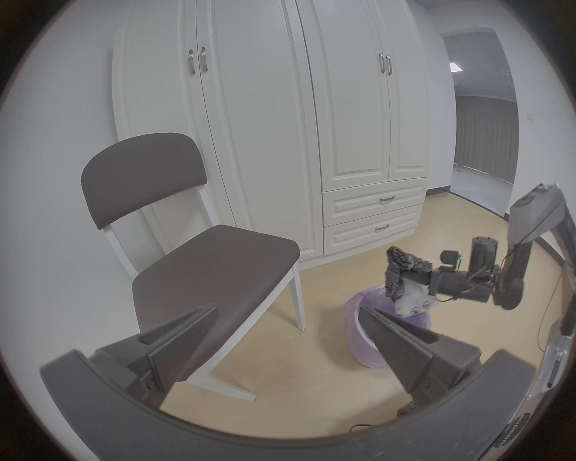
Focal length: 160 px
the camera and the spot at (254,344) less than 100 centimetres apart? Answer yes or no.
yes
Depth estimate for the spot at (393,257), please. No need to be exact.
It's about 31 centimetres away.
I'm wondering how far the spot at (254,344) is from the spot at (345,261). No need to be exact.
That's roughly 67 centimetres.
